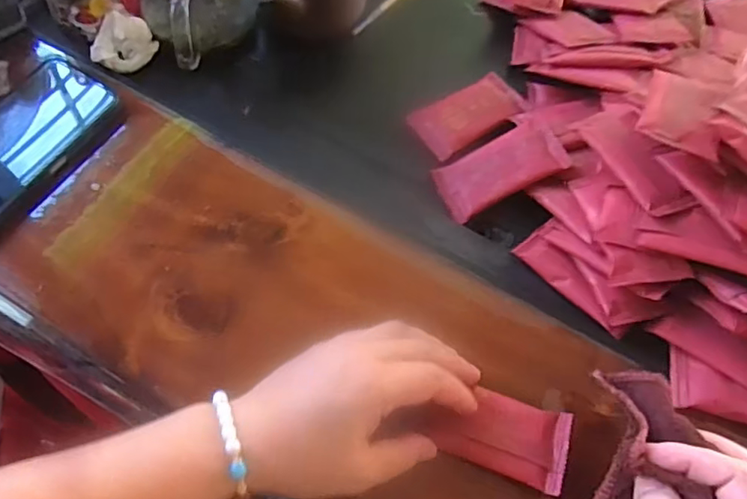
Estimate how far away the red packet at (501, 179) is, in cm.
42.2
